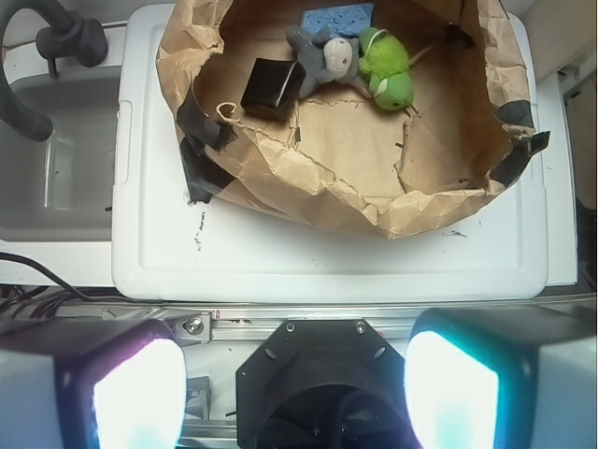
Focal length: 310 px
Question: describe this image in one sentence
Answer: A torn brown paper bag holding soft toys and a few small items sits on a white surface beside a grey sink, with gripper parts along the bottom edge.

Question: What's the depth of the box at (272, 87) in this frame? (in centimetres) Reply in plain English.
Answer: Its depth is about 25.9 cm.

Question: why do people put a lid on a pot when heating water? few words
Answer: To make it boil faster

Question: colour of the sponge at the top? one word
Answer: Blue

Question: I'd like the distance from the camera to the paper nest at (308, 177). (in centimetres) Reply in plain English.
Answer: 16.7 cm, roughly.

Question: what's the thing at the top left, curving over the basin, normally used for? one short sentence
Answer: It's a faucet, used to run water into a sink.

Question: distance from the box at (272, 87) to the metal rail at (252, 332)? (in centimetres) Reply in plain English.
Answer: The distance is about 21.7 cm.

